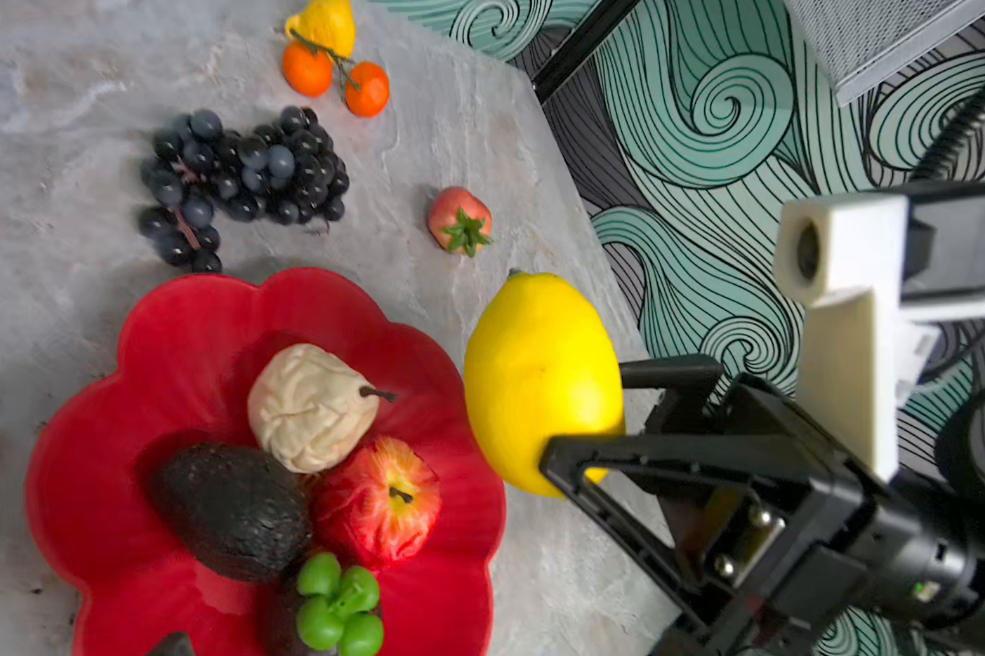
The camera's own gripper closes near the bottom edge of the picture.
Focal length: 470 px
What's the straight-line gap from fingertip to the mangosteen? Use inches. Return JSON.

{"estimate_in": 5.7}

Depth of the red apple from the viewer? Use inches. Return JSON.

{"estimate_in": 9.9}

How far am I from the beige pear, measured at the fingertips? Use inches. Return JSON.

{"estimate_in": 6.6}

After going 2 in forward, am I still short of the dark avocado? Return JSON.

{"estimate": true}

